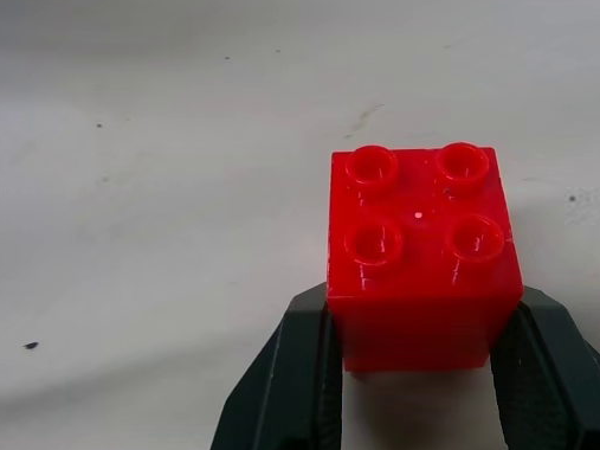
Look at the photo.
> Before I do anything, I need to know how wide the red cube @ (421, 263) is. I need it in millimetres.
31 millimetres
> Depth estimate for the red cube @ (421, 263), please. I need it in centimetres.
7.6 centimetres
